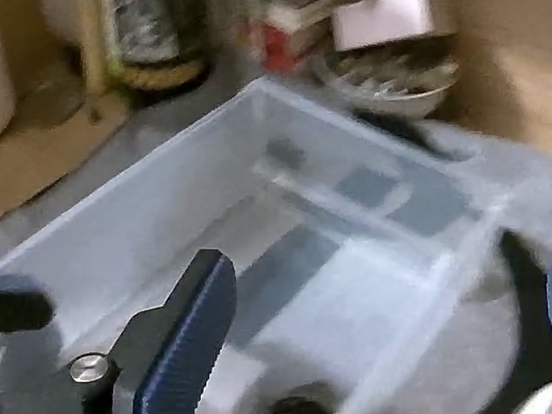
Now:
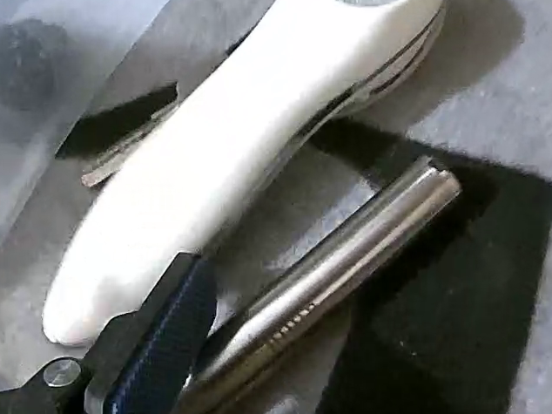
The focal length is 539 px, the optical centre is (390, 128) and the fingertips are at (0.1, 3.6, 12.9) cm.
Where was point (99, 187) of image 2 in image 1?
out of view
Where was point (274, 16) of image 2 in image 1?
out of view
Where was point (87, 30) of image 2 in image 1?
[338, 381]
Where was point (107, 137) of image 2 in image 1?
out of view
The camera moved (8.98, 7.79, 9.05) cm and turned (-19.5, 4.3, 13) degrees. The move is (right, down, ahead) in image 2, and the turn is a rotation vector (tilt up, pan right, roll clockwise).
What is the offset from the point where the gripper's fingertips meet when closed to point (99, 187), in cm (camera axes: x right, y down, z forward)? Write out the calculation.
In image 1: out of view, so can't triangulate
Depth by eye ≈ 14.1 cm
Right of the camera ≈ -8.5 cm
Down from the camera ≈ 1.7 cm
Offset = (right, down, depth) - fingertips = (-8.5, 1.7, 14.1) - (0.1, 3.6, 12.9) = (-8.6, -1.9, 1.2) cm
Between the fingers? no
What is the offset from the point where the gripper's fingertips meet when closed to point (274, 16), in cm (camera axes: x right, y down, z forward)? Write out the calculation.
In image 1: out of view, so can't triangulate
Depth by eye ≈ 14.0 cm
Right of the camera = (x - centre x) * depth / focal length = (274 - 390) * 14.0 / 539 = -3.0 cm
Down from the camera = (y - centre y) * depth / focal length = (16 - 128) * 14.0 / 539 = -2.9 cm
Offset = (right, down, depth) - fingertips = (-3.0, -2.9, 14.0) - (0.1, 3.6, 12.9) = (-3.1, -6.5, 1.1) cm
Between the fingers? no
